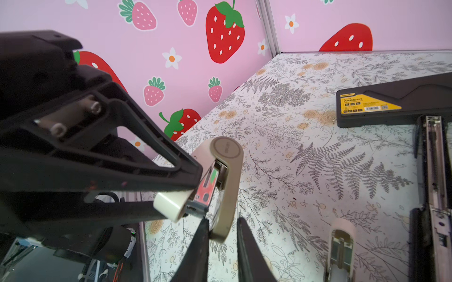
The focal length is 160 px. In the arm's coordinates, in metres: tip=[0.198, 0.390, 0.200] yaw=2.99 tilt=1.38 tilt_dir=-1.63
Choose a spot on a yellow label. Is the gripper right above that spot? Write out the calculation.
Yellow label: pixel (360, 104)
Spot straight below the gripper: (221, 227)
Offset right in the picture ≈ 0.220 m
Offset up in the picture ≈ 0.227 m
Picture right, in the arm's axes = (cos(yaw), sin(yaw)) = (cos(2.99), sin(2.99)) = (-0.989, 0.151)
Picture up, in the arm's axes = (-sin(yaw), cos(yaw)) = (-0.151, -0.989)
Move = offset right · picture right + offset up · picture up = 0.220 · (-0.989, 0.151) + 0.227 · (-0.151, -0.989) = (-0.252, -0.191) m
New position = tip + move = (0.198, 0.390) + (-0.252, -0.191) = (-0.054, 0.199) m
Distance to move = √((-0.252)² + (-0.191)²) = 0.316 m
Lined up (within 0.02 m)? 0.316 ≥ 0.02, so no
